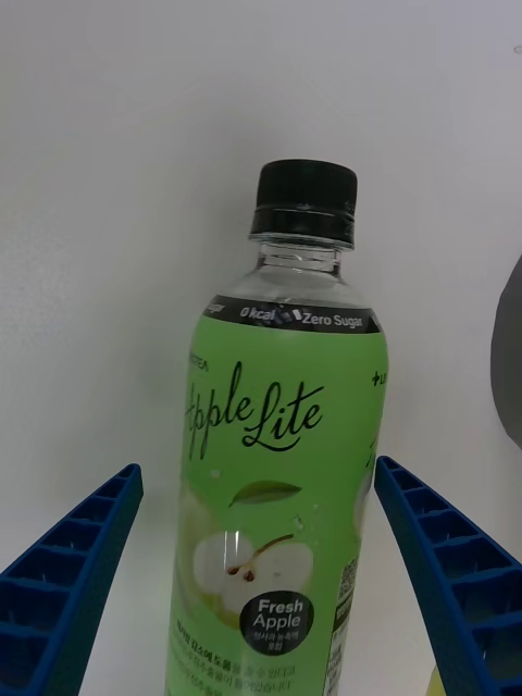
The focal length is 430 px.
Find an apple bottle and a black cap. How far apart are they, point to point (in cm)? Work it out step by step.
Apple bottle: at (277, 480), depth ≈ 11.4 cm
Black cap: at (305, 200), depth ≈ 11.9 cm
Offset across the image ≈ 7.7 cm
Depth offset = 11.9 - 11.4 = 0.5 cm
Distance = √(offset across the image² + depth offset²) = √(7.7² + 0.5²) = 7.7 cm
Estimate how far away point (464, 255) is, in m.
0.20
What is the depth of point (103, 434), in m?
0.15
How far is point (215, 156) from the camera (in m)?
0.15
